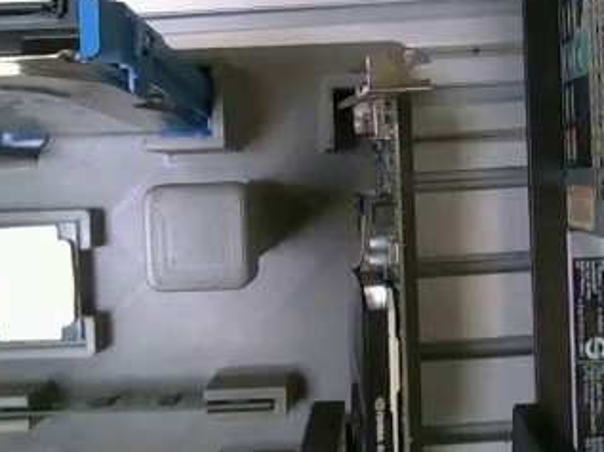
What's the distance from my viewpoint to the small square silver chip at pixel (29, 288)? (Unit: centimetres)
33.8 centimetres
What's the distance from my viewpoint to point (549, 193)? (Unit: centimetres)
32.3 centimetres
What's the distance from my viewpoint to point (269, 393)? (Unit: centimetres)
32.6 centimetres
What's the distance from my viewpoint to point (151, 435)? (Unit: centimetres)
35.0 centimetres
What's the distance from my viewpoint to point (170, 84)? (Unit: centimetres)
25.0 centimetres
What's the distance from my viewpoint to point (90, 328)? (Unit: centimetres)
34.1 centimetres
